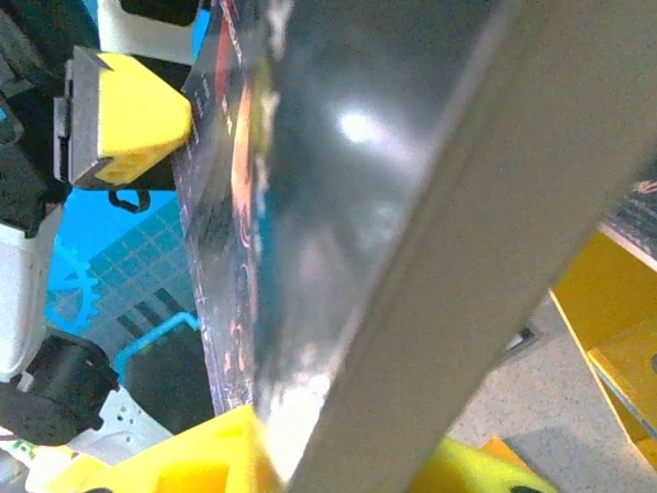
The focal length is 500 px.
The distance of the surface at column 54, row 305 from the surface at column 89, row 170 is about 71 cm.
The surface at column 10, row 80 has a depth from the camera of 30 cm.
The camera is separated from the surface at column 531, row 433 by 59 cm.
In camera coordinates, the surface at column 120, row 156 has a depth of 19 cm.
In the real scene, the surface at column 531, row 433 and the surface at column 367, row 340 are separated by 64 cm, point to point.
From the camera's viewpoint, the closer of the surface at column 54, row 305 and the surface at column 89, row 170 is the surface at column 89, row 170.
From the lens, the surface at column 424, row 191 is about 4 cm away.
From where the picture was taken, the surface at column 367, row 340 is about 4 cm away.
